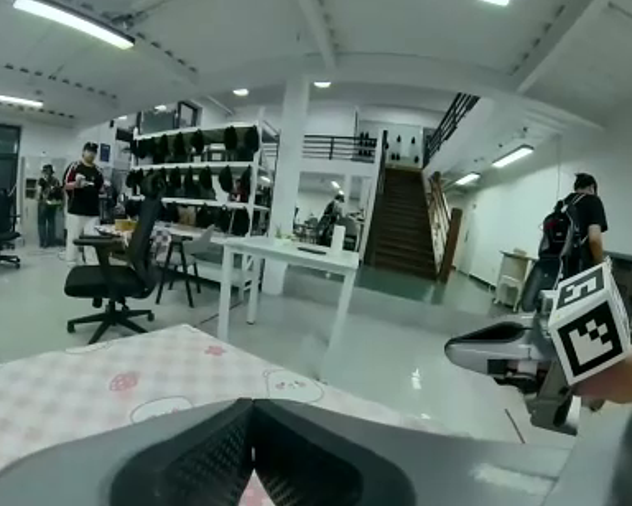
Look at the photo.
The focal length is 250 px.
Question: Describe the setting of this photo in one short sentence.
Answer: It is a bright indoor workspace with white walls, shelves, tables and a staircase.

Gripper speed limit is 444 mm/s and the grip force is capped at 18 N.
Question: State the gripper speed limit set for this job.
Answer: 444 mm/s

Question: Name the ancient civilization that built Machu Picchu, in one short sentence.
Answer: Machu Picchu was built by the Inca.

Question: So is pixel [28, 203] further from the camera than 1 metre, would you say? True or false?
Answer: True.

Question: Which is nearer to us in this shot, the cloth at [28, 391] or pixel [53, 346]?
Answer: The cloth at [28, 391].

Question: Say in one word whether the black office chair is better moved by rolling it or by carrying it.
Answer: Rolling

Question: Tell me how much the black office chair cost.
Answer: I can't tell the chair's price from a photo.

